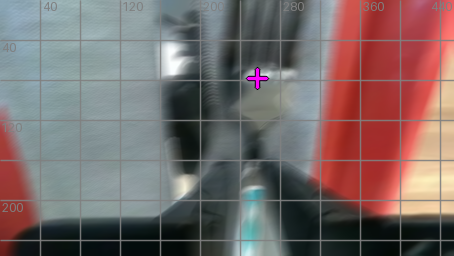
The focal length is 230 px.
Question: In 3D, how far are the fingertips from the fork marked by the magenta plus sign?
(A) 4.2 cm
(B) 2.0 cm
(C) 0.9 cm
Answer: (A) 4.2 cm

